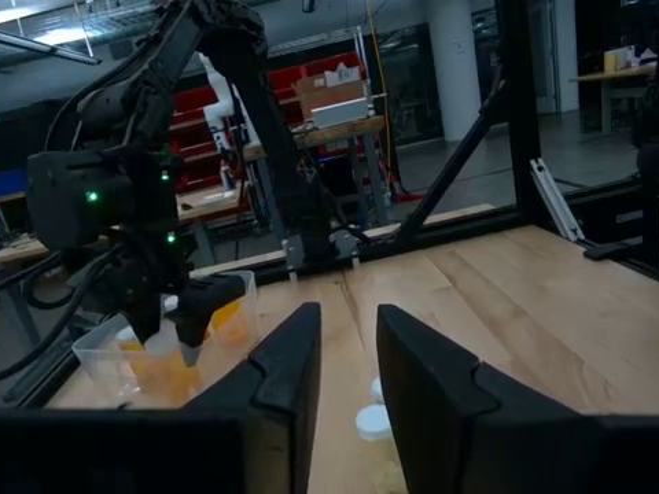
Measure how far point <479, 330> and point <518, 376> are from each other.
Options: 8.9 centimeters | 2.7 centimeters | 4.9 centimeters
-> 8.9 centimeters
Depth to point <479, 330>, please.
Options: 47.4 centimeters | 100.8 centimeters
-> 47.4 centimeters
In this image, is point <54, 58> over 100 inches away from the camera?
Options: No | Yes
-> Yes
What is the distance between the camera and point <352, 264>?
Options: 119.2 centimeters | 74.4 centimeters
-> 74.4 centimeters
